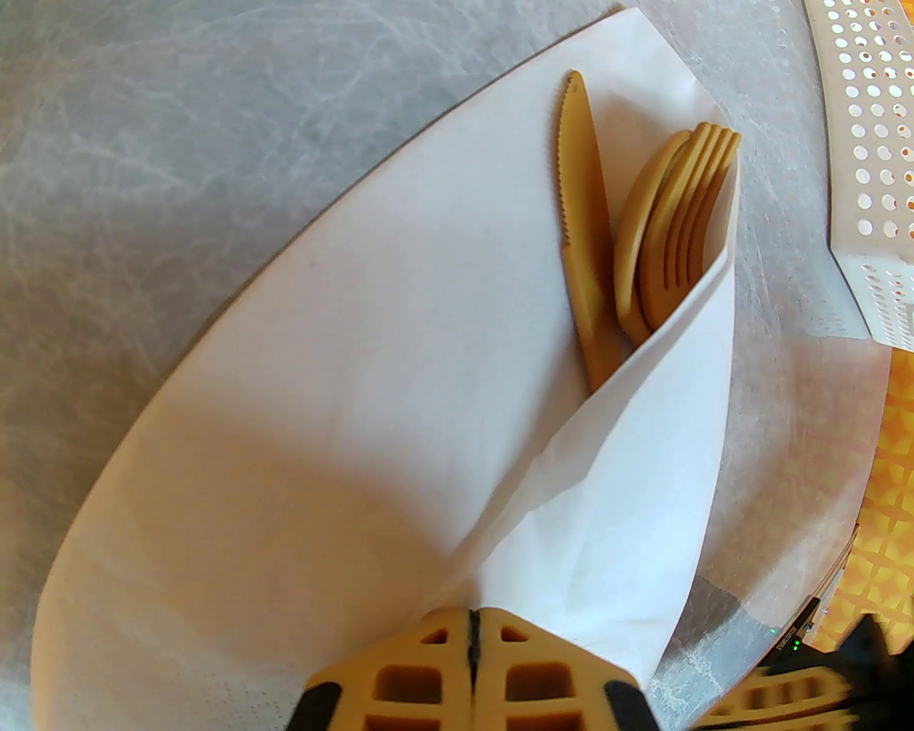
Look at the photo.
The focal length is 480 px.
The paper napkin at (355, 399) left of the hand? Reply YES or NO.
YES

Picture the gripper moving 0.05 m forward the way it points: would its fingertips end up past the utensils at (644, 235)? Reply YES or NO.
YES

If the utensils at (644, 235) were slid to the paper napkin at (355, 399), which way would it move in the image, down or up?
down

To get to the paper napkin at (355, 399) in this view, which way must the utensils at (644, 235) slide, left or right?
left

